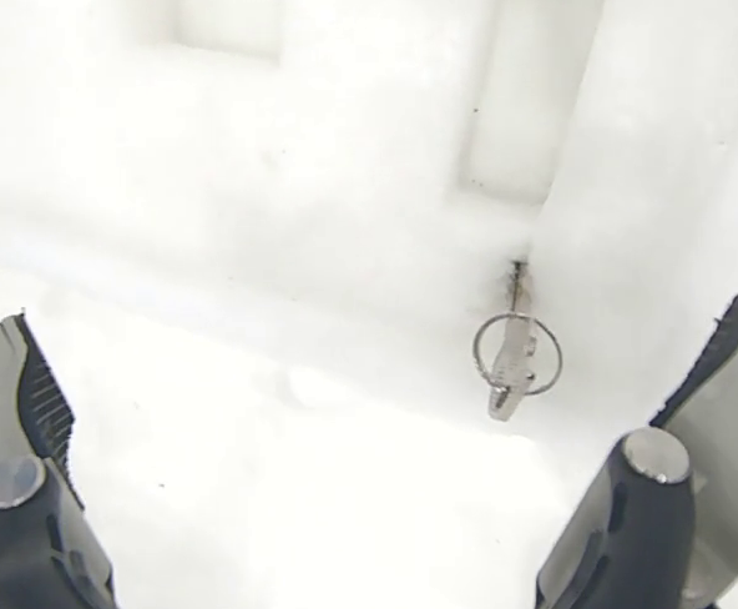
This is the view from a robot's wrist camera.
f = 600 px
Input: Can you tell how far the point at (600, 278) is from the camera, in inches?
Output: 5.7
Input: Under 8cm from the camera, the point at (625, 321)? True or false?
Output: False
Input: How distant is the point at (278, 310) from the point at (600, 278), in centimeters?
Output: 9.3
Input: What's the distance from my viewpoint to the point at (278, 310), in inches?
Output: 7.2
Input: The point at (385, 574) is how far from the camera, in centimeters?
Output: 26.8
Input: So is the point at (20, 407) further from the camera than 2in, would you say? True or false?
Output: True
